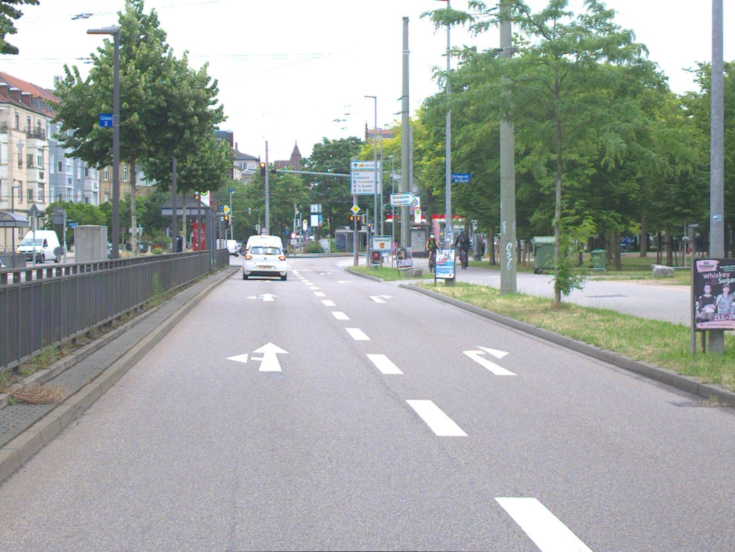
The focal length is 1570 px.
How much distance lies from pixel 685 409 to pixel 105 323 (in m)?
8.21

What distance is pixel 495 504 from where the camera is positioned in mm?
9067

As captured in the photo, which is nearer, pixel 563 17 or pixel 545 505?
pixel 545 505

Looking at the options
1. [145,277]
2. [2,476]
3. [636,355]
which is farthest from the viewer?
[145,277]

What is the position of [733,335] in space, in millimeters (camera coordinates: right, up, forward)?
(4469, -723, 19285)

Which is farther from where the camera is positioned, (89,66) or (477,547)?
(89,66)

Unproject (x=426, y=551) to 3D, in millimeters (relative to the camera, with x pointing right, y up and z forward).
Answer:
(283, -1322, 7620)

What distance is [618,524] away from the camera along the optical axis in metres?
8.51

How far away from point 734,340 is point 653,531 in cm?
1125

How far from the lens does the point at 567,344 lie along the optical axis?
2308 cm

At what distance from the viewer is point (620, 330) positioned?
23969 millimetres

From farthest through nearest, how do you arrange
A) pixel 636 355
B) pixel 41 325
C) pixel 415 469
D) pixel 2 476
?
pixel 636 355
pixel 41 325
pixel 415 469
pixel 2 476

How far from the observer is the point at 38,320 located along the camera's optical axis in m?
14.6

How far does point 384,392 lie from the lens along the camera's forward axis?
51.5 feet

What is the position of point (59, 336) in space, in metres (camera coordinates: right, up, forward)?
(-3.14, -0.62, 15.97)

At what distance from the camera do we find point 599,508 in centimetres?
907

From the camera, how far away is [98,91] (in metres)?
33.9

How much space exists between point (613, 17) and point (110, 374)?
16793 mm

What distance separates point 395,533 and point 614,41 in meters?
22.0

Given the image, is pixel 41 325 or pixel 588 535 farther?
pixel 41 325

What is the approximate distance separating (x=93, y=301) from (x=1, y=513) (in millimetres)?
10598

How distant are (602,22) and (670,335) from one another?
9.65 meters

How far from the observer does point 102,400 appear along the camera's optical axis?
13901 millimetres
